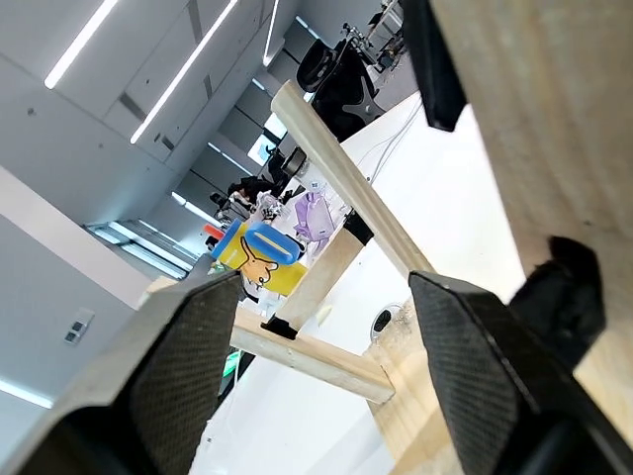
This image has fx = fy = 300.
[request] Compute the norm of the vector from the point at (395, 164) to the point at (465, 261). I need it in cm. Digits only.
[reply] 30.1
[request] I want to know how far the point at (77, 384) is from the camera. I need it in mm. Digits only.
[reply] 47
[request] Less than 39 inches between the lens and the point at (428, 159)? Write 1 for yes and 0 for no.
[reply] 1
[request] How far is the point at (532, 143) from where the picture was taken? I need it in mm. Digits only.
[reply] 68
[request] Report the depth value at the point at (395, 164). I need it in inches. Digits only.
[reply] 20.5
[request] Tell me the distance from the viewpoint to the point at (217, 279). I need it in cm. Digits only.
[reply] 7.9
